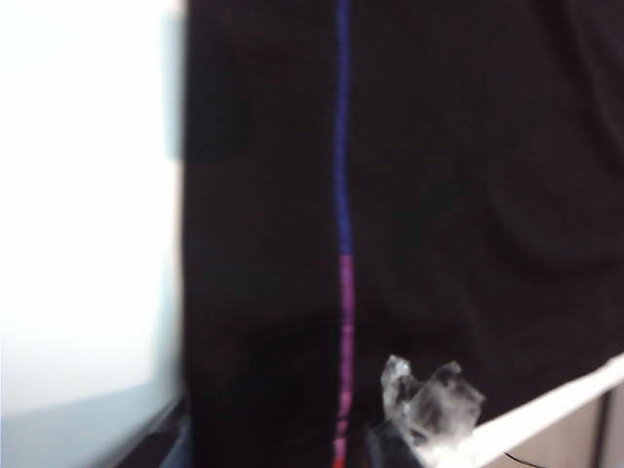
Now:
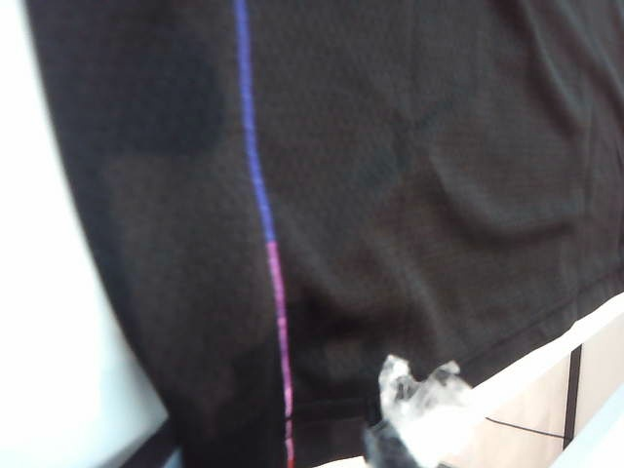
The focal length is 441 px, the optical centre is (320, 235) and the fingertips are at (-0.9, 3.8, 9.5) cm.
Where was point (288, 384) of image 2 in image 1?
[347, 389]
